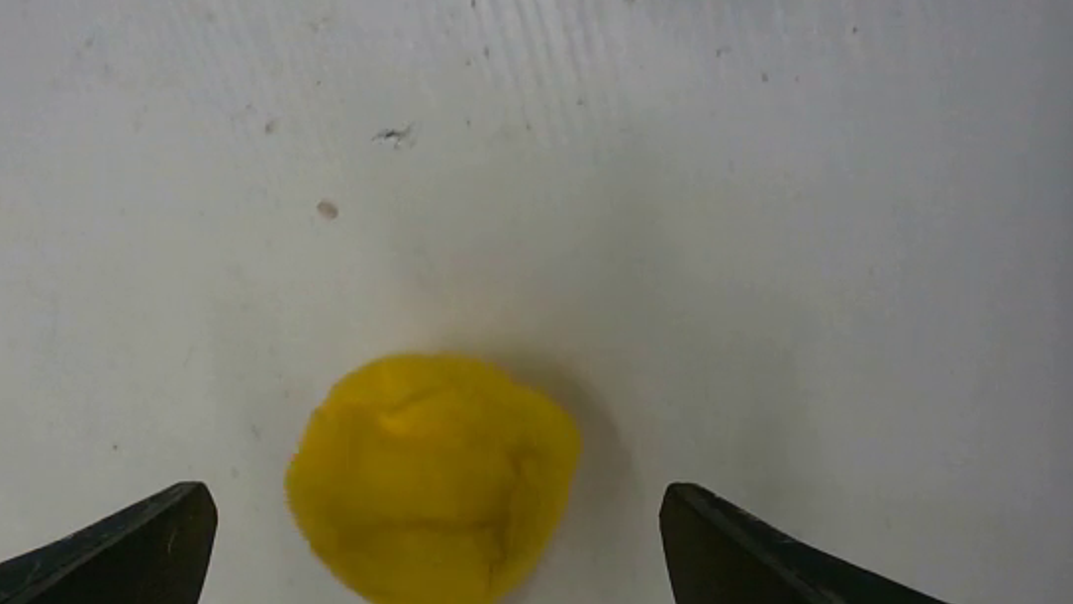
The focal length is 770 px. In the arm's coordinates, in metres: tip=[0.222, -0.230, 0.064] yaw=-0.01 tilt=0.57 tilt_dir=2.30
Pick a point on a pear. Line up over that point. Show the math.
Pear: at (434, 490)
Going straight down, the gripper lands at: (448, 485)
Error right in the picture ≈ -0.003 m
Error up in the picture ≈ -0.001 m
Picture right, in the arm's axes = (cos(yaw), sin(yaw)) = (cos(-0.01), sin(-0.01)) = (1.000, -0.010)
Picture up, in the arm's axes = (-sin(yaw), cos(yaw)) = (0.010, 1.000)
Move = error right · picture right + error up · picture up = -0.003 · (1.000, -0.010) + (-0.001) · (0.010, 1.000) = (-0.003, -0.001) m
Goal = tip + move = (0.222, -0.230) + (-0.003, -0.001) = (0.219, -0.231) m
Distance to move = √((-0.003)² + (-0.001)²) = 0.003 m
Lined up to begin with (within 0.02 m)? 0.003 < 0.02, so yes
